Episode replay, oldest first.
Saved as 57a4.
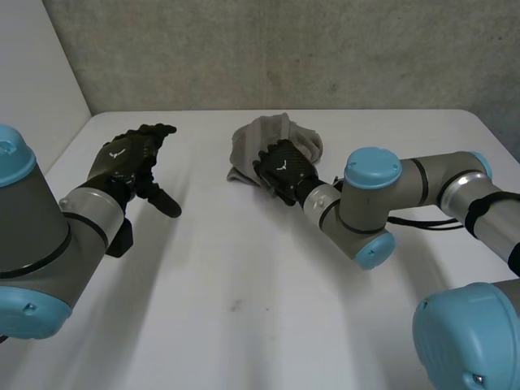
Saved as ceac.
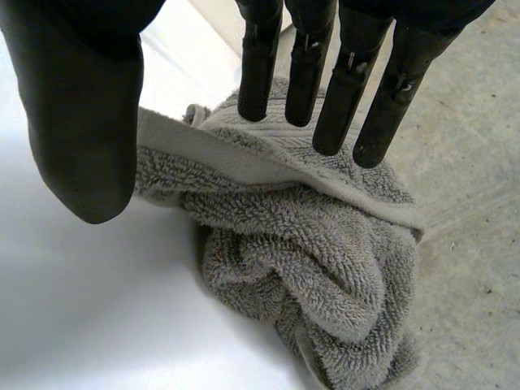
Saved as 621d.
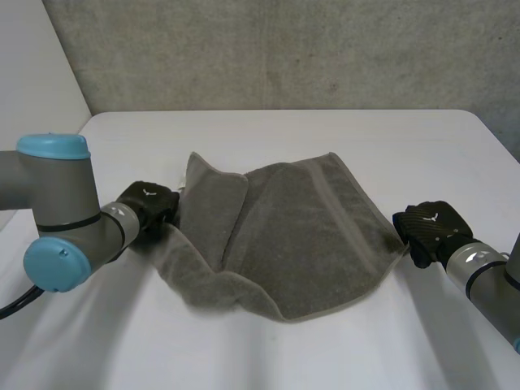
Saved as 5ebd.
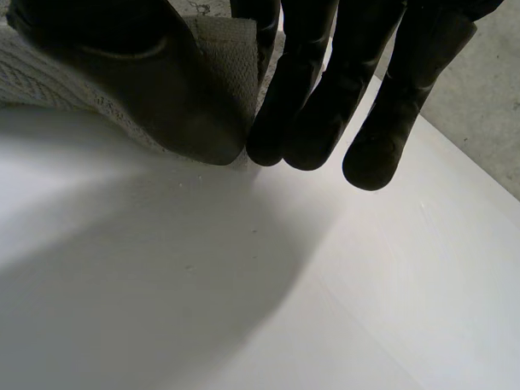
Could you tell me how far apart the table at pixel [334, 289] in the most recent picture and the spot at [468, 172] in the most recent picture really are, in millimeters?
around 392 millimeters
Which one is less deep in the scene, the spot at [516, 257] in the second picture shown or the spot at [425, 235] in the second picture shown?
the spot at [516, 257] in the second picture shown
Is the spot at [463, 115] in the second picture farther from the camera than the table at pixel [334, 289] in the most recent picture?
yes
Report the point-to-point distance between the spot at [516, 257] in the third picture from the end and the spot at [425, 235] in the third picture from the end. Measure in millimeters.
around 105 millimeters
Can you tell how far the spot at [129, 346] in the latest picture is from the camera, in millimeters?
around 183 millimeters
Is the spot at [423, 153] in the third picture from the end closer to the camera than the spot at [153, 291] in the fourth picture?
no
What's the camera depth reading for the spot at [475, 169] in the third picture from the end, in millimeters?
around 459 millimeters
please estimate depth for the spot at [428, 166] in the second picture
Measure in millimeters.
around 494 millimeters
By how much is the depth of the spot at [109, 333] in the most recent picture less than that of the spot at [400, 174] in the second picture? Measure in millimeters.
333 millimeters
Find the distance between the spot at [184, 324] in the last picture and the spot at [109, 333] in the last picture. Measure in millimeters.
around 41 millimeters
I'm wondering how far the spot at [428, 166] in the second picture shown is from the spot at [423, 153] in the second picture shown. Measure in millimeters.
around 24 millimeters
